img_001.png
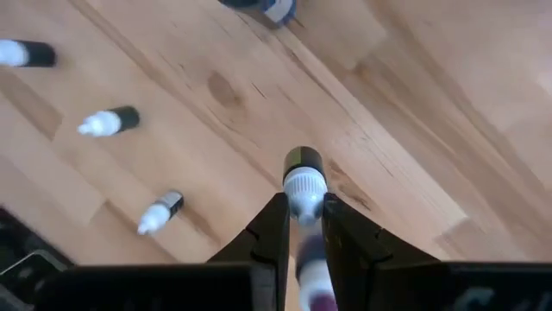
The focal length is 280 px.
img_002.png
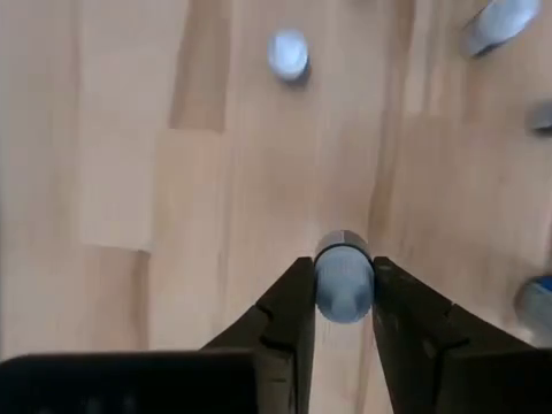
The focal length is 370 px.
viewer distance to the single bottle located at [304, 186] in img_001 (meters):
0.107
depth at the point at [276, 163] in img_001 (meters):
0.224
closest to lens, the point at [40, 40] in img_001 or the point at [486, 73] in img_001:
point at [486, 73] in img_001
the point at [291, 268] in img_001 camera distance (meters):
0.249
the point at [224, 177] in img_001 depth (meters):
0.234
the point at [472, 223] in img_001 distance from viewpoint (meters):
0.209
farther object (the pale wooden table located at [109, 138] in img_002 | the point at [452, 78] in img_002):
pale wooden table located at [109, 138] in img_002
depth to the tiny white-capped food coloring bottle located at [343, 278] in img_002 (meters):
0.091
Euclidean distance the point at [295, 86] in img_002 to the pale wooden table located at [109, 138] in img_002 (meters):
0.105
